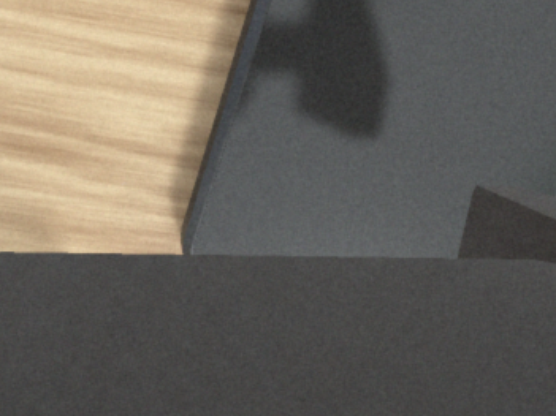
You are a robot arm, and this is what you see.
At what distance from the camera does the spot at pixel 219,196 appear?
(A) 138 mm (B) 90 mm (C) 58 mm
A
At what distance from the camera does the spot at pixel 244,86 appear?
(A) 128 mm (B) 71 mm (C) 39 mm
A
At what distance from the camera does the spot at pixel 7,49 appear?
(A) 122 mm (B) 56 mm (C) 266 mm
A
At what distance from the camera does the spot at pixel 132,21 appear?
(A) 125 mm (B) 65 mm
A
